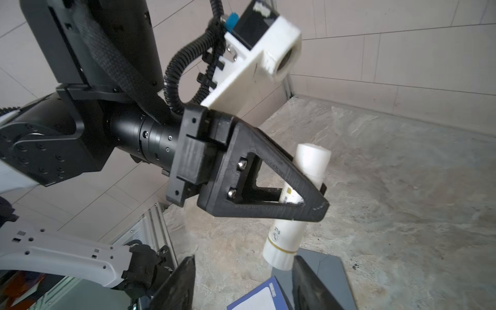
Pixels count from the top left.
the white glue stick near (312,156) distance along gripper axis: 49 mm.
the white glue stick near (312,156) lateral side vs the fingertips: Right.
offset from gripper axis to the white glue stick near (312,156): 53 mm right; 39 mm up.
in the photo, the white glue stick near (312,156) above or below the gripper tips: Above.
